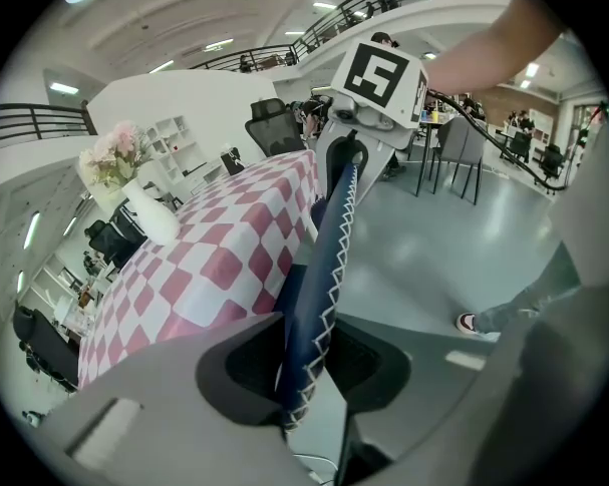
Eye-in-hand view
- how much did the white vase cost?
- can't tell from the photo
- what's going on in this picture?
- a gripper is holding a dark blue item with white zigzag stitching beside a table with a checkered cloth, in a big open office-like room with people and chairs in the background.
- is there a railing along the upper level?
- yes, there is
- Need to know the nearer one: point <207, 144> or the point at <321, 269>. Answer in a sentence.
- Comparing point <207, 144> with the point at <321, 269>, the nearer to the camera is the point at <321, 269>.
